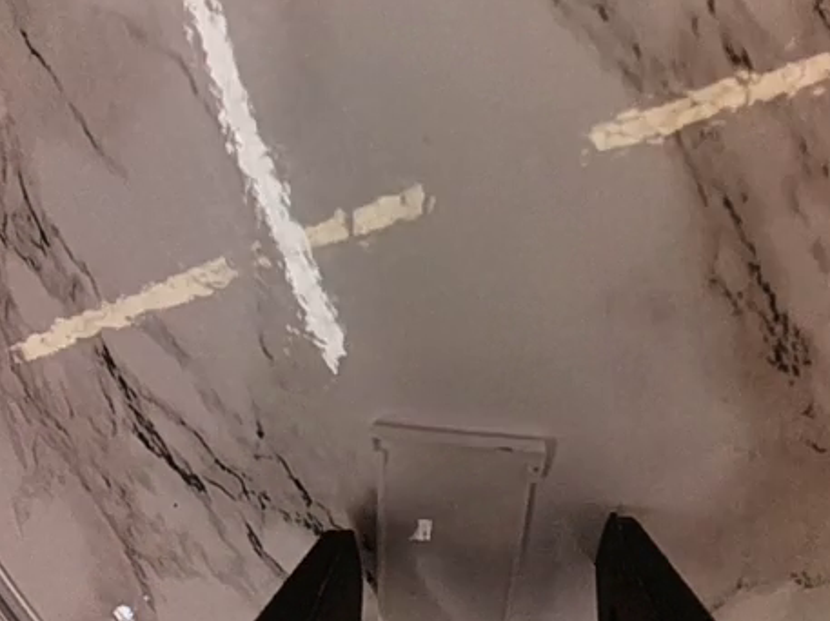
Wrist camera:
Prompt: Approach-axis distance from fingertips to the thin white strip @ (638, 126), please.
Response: About 0.017 m, forward only.

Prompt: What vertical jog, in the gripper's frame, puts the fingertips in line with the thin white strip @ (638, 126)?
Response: Move the gripper 0.065 m up.

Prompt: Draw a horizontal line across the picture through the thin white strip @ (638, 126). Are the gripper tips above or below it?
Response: The gripper tips appear below the thin white strip @ (638, 126) in the picture.

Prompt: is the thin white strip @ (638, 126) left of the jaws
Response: Nope

